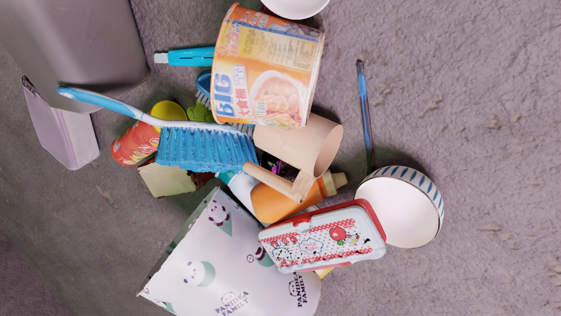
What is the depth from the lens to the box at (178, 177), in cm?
81.5
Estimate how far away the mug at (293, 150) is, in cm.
57.6
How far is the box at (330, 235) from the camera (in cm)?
58.1
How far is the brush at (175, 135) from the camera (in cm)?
63.0
